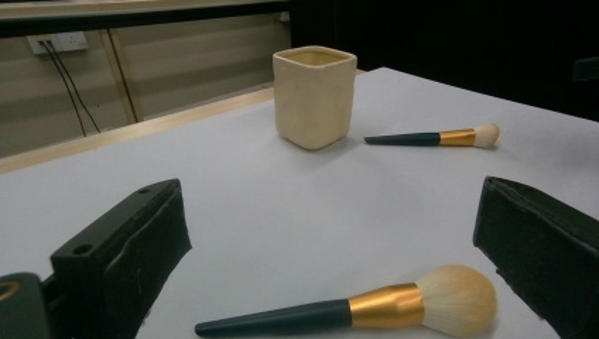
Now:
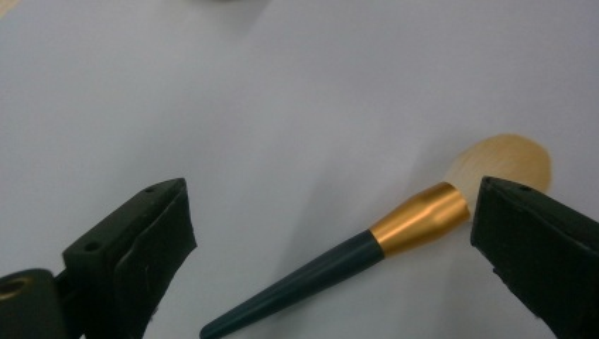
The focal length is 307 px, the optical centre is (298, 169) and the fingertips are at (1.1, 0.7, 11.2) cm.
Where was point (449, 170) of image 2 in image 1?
[420, 279]
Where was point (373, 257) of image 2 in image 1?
[343, 319]
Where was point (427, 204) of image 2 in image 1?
[394, 291]
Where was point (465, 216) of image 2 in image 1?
[419, 312]
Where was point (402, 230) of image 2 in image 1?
[370, 305]
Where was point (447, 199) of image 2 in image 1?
[409, 292]
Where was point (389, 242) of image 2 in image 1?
[358, 310]
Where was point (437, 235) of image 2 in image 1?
[395, 316]
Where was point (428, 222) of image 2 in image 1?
[391, 306]
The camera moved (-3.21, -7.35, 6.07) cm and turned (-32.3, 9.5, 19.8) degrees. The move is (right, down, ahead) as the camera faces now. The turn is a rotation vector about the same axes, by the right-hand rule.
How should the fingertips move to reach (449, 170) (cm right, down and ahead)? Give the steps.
Same point in image 1: (420, 279)
Lens distortion: small
With the camera's turn undone = (420, 279) rotated by (32.3, -9.5, -19.8) degrees = (362, 66)
Parallax in y = 66 - 170 = -104 px
Pixels from centre = 66 - 169 = -103 px
Depth = (focal length * move down - pixels from centre * move ahead) / parallax = (307 * (-7.35) - (-103) * 6.07) / (-104) = (-2256.45 - (-625.21)) / (-104) = -1631.24 / (-104) = 15.7 cm
Right of the camera = (x - centre x) * depth / focal length = (449 - 298) * 15.7 / 307 = 7.7 cm
Down from the camera = (y - centre y) * depth / focal length = (170 - 169) * 15.7 / 307 = 0.1 cm
Offset = (right, down, depth) - fingertips = (7.7, 0.1, 15.7) - (1.1, 0.7, 11.2) = (6.6, -0.6, 4.5) cm
Is that point where the fingertips would close? no
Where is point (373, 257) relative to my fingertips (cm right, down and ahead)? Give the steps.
Same point in image 1: (343, 319)
Lens distortion: small
With the camera's turn undone = (343, 319) rotated by (32.3, -9.5, -19.8) degrees = (304, 124)
Parallax in y = 124 - 257 = -133 px
Pixels from centre = 124 - 169 = -45 px
Depth = (focal length * move down - pixels from centre * move ahead) / parallax = (307 * (-7.35) - (-45) * 6.07) / (-133) = (-2256.45 - (-273.15)) / (-133) = -1983.3 / (-133) = 14.9 cm
Right of the camera = (x - centre x) * depth / focal length = (373 - 298) * 14.9 / 307 = 3.6 cm
Down from the camera = (y - centre y) * depth / focal length = (257 - 169) * 14.9 / 307 = 4.3 cm
Offset = (right, down, depth) - fingertips = (3.6, 4.3, 14.9) - (1.1, 0.7, 11.2) = (2.5, 3.6, 3.7) cm
Is that point where the fingertips would close? no
